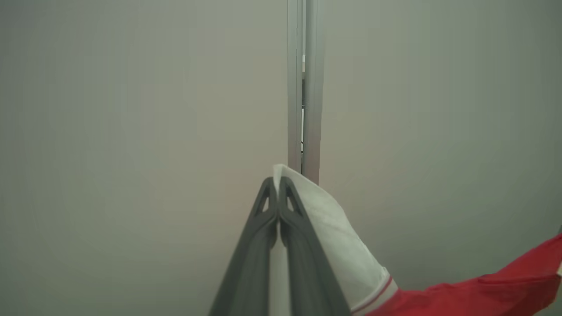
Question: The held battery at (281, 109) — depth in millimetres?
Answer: not found

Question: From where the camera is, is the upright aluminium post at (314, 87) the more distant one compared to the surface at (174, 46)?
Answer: yes

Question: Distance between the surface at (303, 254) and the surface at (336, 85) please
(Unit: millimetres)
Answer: 442

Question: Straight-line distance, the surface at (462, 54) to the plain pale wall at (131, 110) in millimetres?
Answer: 726

